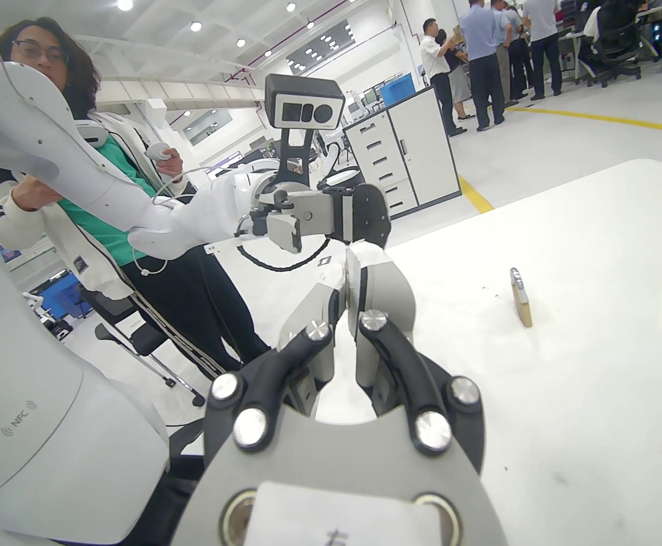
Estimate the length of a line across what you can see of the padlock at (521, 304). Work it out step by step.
Actual size ~ 6.8 cm
Edge pixels: (515, 268), (526, 327)
Size in pixels = sqrt((526 - 515)**2 + (327 - 268)**2) = 60 px
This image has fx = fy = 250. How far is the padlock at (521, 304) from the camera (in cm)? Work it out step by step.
Distance = focal length * actual size / size in pixels = 250 * 6.8 / 60 = 28.3 cm
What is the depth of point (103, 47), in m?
3.230
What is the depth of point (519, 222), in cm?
41.2
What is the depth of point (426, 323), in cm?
33.8
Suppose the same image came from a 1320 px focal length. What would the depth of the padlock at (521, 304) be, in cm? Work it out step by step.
Distance = focal length * actual size / size in pixels = 1320 * 6.8 / 60 = 149.6 cm
